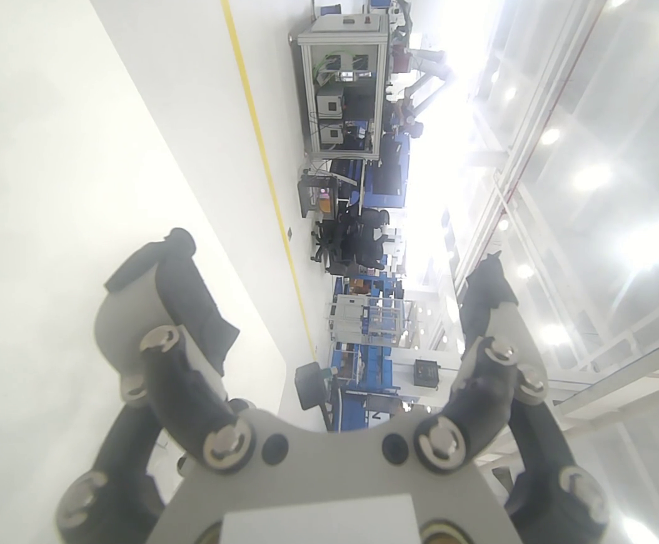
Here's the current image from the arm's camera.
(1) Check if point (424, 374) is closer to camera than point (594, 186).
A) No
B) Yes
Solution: A
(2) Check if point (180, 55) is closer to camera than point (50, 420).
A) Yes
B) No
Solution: B
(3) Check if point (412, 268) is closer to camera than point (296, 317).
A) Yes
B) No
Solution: B
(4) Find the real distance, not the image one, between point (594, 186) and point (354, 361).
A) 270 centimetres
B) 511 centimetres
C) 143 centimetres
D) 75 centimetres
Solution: B
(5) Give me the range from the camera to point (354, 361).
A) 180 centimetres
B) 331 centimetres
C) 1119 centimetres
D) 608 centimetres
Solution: D
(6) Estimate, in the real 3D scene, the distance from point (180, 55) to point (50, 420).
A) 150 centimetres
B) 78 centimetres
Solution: A
